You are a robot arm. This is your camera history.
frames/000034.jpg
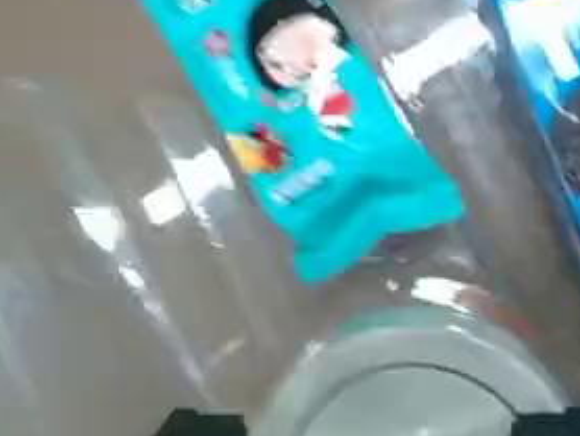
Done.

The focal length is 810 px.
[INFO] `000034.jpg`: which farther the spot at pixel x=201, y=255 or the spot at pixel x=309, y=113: The spot at pixel x=201, y=255.
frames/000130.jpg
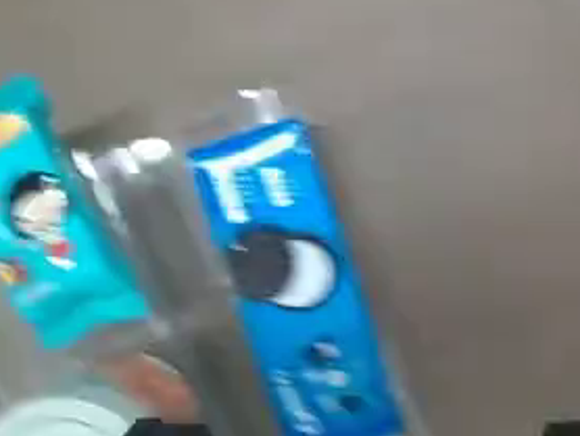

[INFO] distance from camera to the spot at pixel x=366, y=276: 504 mm.
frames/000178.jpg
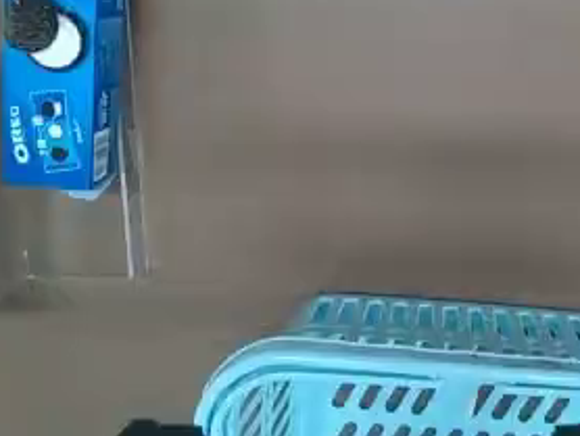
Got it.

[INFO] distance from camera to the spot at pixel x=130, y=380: 701 mm.
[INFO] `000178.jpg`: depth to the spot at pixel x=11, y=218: 677 mm.
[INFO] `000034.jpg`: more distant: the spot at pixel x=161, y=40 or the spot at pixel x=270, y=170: The spot at pixel x=161, y=40.
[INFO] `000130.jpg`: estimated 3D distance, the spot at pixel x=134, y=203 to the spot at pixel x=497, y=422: 264 mm.
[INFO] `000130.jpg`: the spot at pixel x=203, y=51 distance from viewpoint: 500 mm.
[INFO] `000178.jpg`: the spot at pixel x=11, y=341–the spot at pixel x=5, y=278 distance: 54 mm.
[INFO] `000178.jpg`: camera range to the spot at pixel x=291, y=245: 642 mm.
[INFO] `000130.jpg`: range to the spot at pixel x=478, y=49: 479 mm.
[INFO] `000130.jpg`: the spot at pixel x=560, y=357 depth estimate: 495 mm.
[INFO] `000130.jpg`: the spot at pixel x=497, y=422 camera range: 505 mm.
